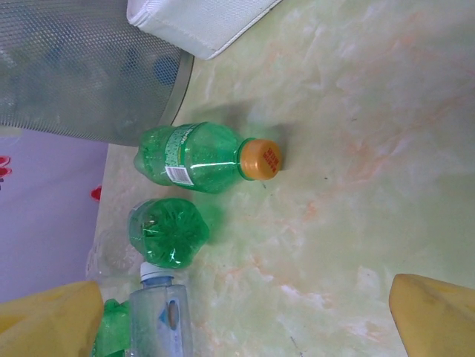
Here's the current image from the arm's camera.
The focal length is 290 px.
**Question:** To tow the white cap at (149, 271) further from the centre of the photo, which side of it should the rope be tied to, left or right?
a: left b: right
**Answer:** a: left

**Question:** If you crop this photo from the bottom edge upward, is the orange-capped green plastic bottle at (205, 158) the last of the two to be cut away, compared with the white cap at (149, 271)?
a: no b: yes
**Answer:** b: yes

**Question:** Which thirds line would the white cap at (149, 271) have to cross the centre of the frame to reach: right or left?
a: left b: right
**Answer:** b: right

